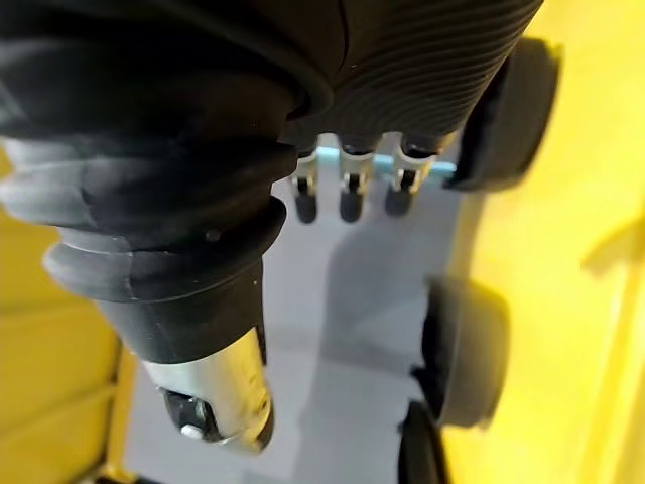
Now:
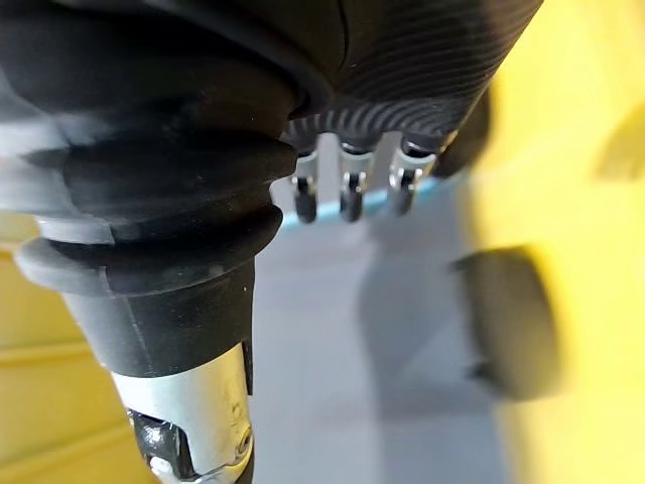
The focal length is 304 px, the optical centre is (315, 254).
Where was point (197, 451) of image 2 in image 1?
moved
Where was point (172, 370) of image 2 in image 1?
on the gripper
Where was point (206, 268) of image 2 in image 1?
on the gripper
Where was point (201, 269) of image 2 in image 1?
on the gripper
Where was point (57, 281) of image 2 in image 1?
on the gripper
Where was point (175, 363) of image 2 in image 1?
on the gripper
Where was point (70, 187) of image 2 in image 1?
on the gripper
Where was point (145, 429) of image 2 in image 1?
on the gripper
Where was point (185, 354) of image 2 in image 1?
on the gripper
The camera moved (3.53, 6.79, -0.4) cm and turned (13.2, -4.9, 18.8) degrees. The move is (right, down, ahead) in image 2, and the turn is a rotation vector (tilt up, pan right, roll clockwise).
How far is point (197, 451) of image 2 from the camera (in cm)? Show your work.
Same point in image 1: it moved, so can't triangulate
Depth ≈ 9.0 cm
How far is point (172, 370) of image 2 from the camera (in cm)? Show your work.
Same point in image 1: it moves with the camera, so can't triangulate
Depth ≈ 7.6 cm
